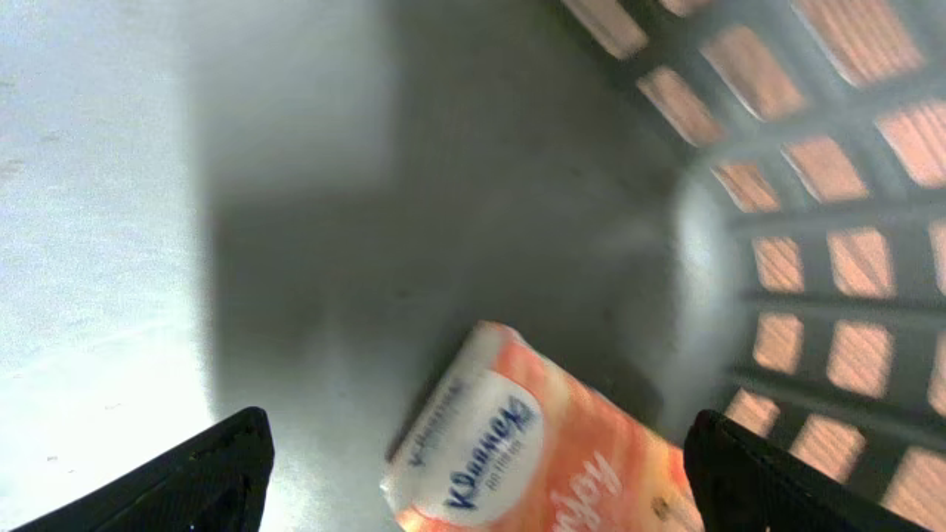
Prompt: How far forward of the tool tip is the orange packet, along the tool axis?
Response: 0.016 m forward.

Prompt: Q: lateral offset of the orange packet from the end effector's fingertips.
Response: Maybe 0.013 m to the right.

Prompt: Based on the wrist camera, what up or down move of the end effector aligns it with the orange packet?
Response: 0.023 m down.

